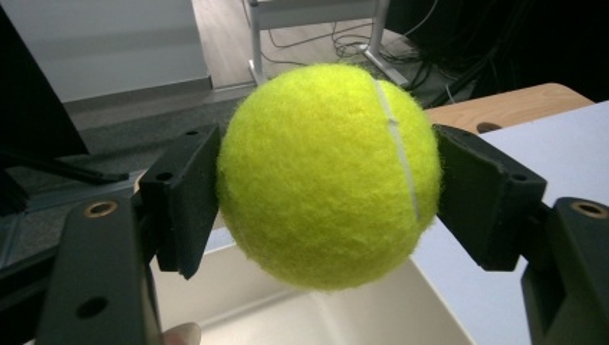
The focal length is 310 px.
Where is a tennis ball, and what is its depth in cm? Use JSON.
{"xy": [328, 161], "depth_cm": 6.1}
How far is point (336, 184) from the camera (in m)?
0.06
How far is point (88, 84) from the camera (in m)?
1.50
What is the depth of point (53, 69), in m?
1.41
